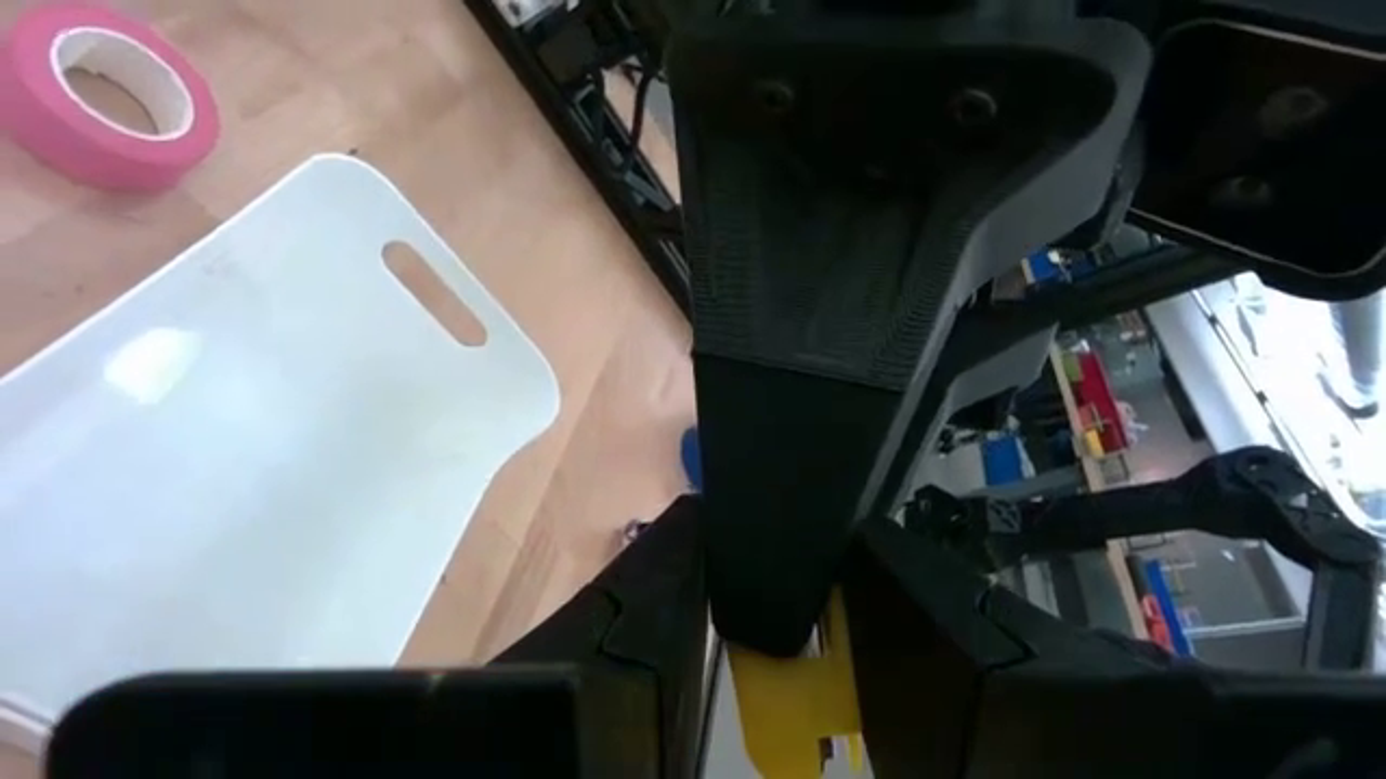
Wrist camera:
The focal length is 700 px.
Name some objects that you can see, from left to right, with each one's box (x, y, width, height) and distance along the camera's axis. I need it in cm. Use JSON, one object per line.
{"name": "white cutting board", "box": [0, 156, 559, 562], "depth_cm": 27.8}
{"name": "pink tape roll", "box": [0, 6, 219, 184], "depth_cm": 23.6}

